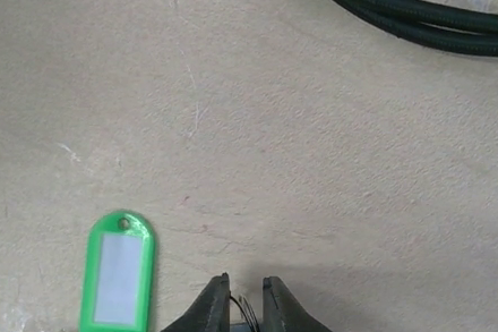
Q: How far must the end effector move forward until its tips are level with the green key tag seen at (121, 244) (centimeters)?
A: 1.3 cm
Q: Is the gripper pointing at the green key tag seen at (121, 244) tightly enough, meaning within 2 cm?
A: no
